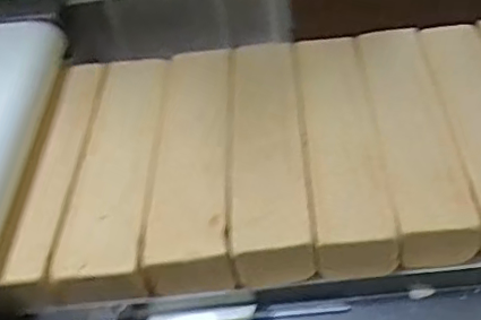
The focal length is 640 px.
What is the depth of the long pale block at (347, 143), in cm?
69.2
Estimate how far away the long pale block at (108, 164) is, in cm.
66.9
